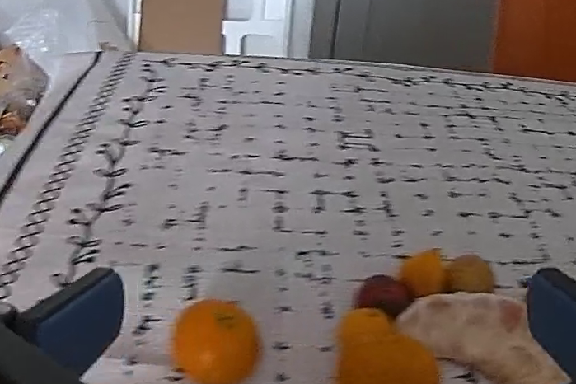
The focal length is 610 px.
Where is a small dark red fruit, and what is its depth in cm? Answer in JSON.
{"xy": [382, 292], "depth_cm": 28.7}
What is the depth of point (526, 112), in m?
0.53
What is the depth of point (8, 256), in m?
0.29
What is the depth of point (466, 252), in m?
0.34
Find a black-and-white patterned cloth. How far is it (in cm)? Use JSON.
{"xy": [268, 185], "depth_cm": 38.2}
